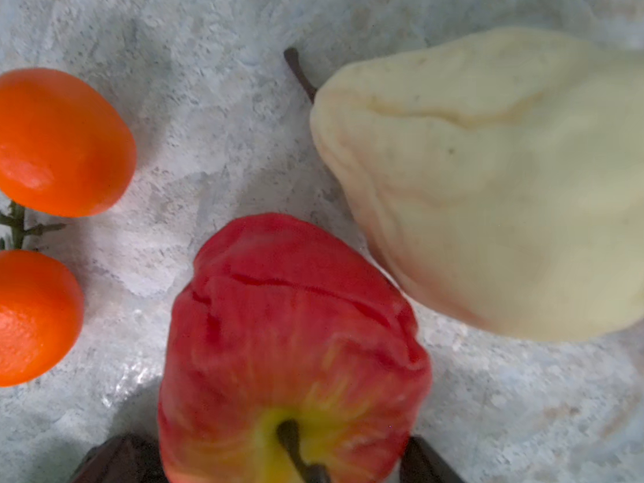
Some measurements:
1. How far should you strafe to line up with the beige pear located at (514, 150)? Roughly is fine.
right 2 inches
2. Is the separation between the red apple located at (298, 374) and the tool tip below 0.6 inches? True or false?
false
